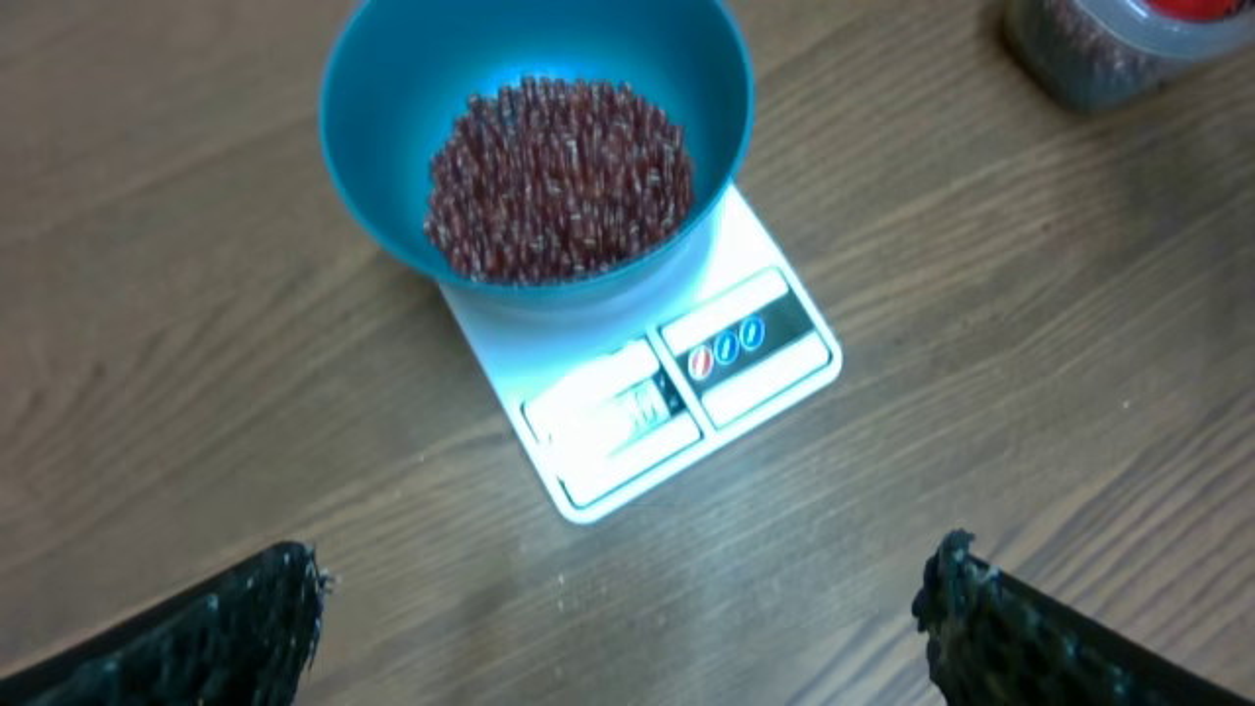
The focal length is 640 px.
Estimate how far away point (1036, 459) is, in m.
0.304
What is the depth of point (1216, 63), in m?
0.367
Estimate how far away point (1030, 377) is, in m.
0.315
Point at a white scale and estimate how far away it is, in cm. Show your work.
Position in the image: (648, 373)
Endpoints: (505, 412), (787, 264)
Apparent size = √((787 - 505)² + (412 - 264)²) = 318 px
Physical size ≈ 15.2 cm
Distance from the camera = focal length × physical size / apparent size = 640 × 15.2 / 318 = 30.6 cm
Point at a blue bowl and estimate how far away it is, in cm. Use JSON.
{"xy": [424, 51], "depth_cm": 28.5}
